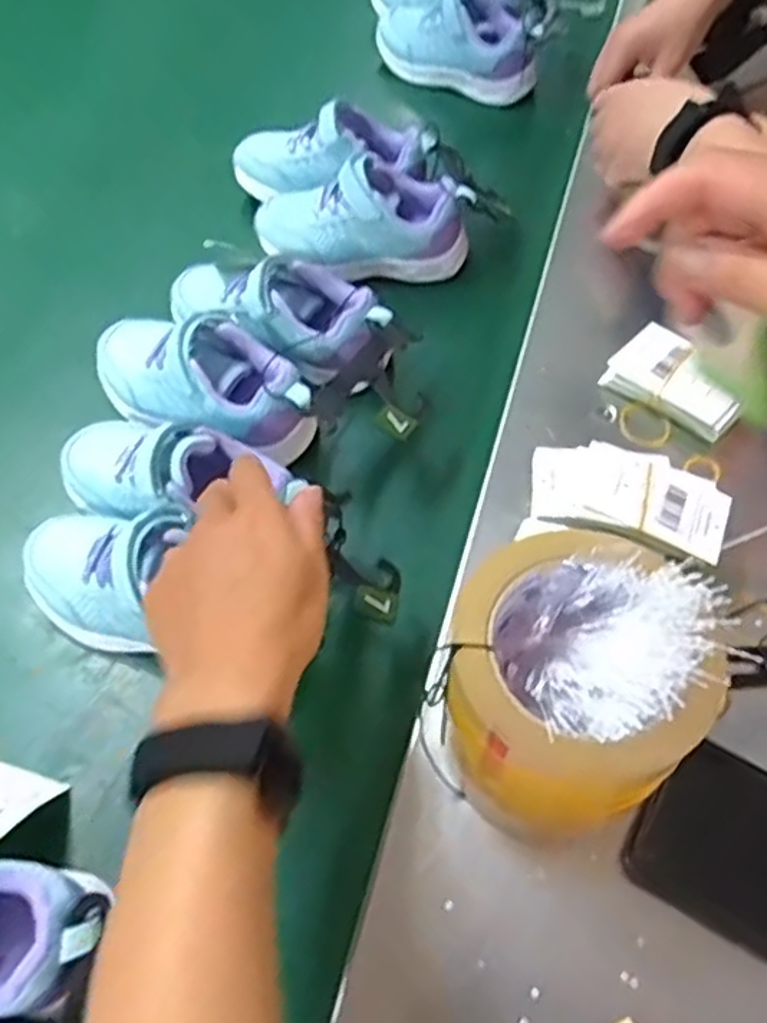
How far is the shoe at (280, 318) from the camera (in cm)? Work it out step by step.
Edges: (187, 267), (362, 350)
Physical size parallel to the image plane: about 13.7 cm
Apparent size = sqrt((362 - 187)^2 + (350 - 267)^2) = 194 px
Focal length: about 800 px
Depth = focal length * physical size / apparent size = 800 * 13.7 / 194 = 56.5 cm
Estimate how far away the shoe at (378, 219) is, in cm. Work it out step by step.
Edges: (261, 205), (462, 265)
Physical size parallel to the image plane: about 16.2 cm
Apparent size = sqrt((462 - 261)^2 + (265 - 205)^2) = 210 px
Depth = focal length * physical size / apparent size = 800 * 16.2 / 210 = 61.7 cm
